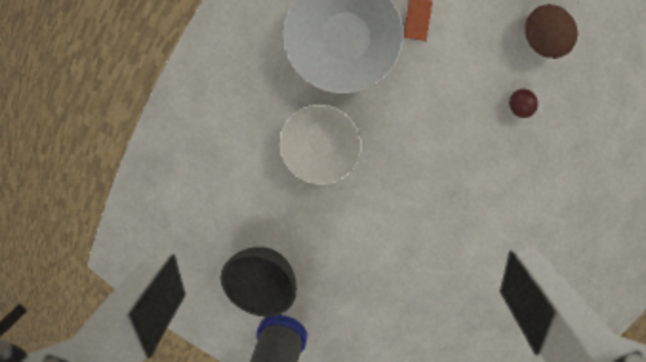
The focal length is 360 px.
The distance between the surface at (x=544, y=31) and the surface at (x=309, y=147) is 33.5 cm.
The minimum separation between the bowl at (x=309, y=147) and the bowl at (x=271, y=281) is 11.9 cm.
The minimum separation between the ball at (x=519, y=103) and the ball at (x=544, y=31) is 4.8 cm.
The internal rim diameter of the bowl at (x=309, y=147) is 9.7 cm.
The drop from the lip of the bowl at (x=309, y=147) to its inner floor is 4.6 cm.
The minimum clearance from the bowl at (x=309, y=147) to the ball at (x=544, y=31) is 24.4 cm.
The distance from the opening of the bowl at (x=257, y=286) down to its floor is 5.8 cm.
